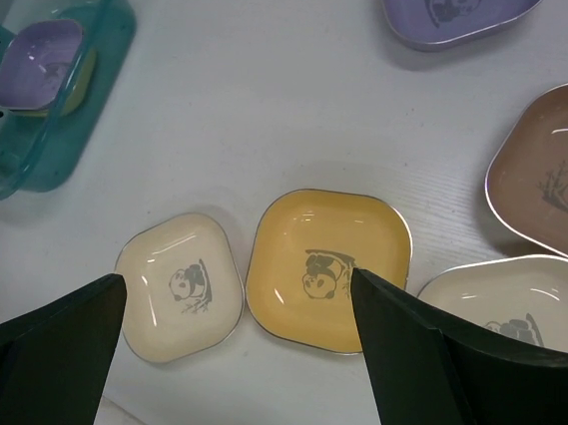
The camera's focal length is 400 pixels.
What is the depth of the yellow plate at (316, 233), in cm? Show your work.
Actual span ≈ 14.7 cm
Opposite edges: (312, 345), (344, 194)
Span in pixels = √((344 - 312)² + (345 - 194)²) = 154 px
Depth = focal length × actual span / span in pixels = 400 × 14.7 / 154 = 38.2 cm
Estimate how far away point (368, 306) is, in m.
0.13
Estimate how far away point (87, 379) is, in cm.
11.5
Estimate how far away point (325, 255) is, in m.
0.39
